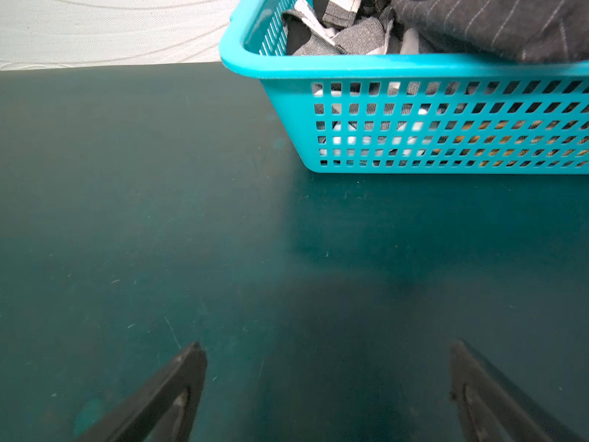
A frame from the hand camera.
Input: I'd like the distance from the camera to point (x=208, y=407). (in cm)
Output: 14.0 centimetres
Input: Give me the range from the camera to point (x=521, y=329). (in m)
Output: 0.141 metres
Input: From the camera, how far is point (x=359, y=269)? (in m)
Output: 0.173 metres
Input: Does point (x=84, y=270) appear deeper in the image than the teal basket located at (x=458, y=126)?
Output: Yes
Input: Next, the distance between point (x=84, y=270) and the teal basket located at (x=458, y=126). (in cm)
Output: 28.0 centimetres
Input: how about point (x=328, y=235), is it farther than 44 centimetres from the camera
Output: No
